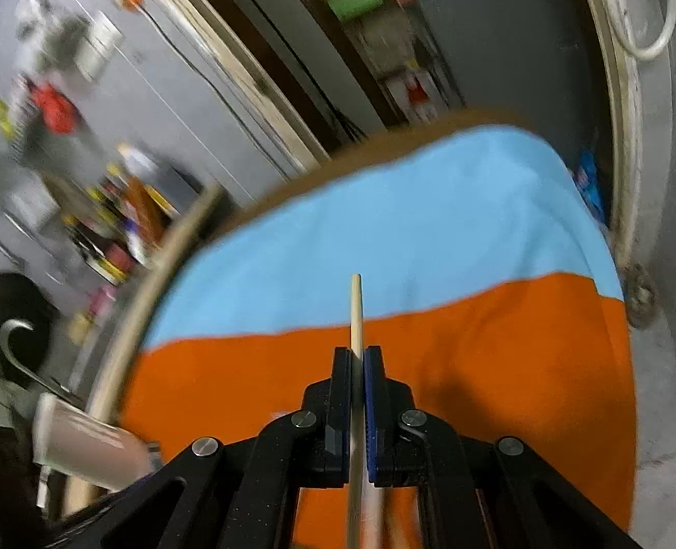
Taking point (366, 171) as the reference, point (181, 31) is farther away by 137 mm.
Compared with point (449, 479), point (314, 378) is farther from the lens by 153 mm.
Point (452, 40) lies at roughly 637 mm from the camera.
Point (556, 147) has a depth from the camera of 807 mm.
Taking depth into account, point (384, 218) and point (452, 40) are 752 mm apart.
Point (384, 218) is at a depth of 246 mm.
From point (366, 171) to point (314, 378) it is 190 mm.
